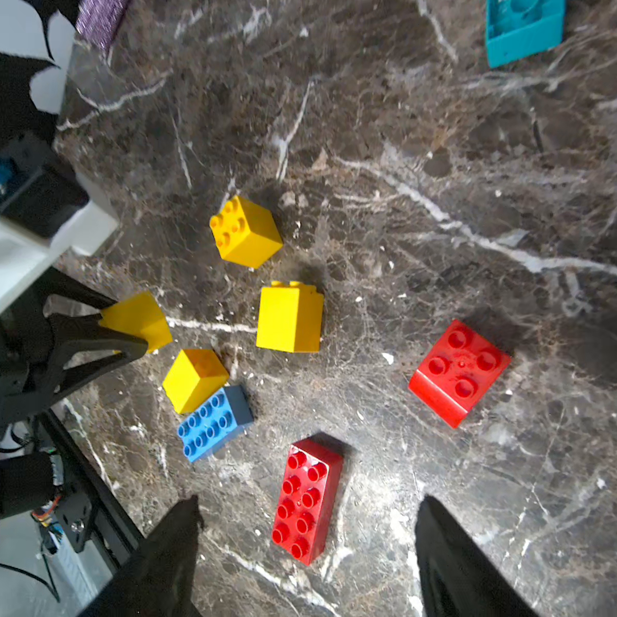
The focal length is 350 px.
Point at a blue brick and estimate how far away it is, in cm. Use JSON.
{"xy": [221, 418], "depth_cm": 26.5}
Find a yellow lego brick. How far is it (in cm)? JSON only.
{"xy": [245, 232], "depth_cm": 24.1}
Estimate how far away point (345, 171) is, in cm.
24.3
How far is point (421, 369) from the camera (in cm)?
18.8
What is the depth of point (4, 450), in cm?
46.3
